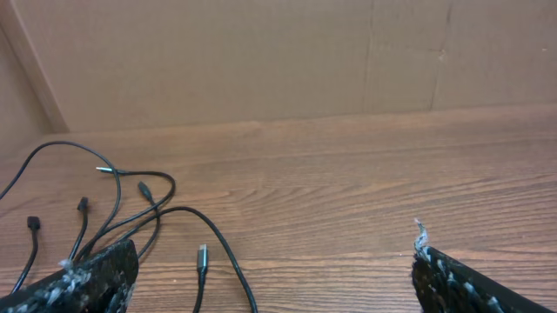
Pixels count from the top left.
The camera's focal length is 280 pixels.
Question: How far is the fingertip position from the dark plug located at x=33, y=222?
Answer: about 428 mm

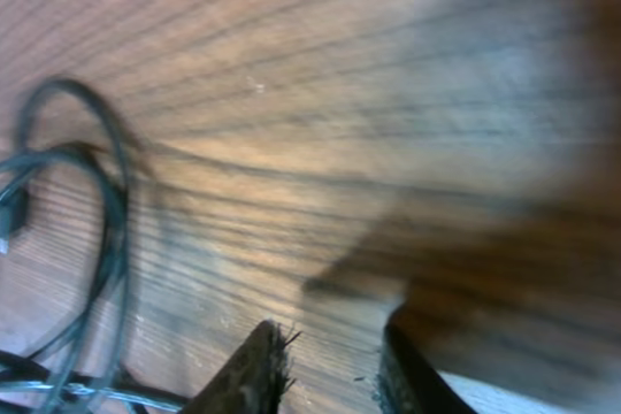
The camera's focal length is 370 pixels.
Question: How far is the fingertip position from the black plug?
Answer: about 214 mm

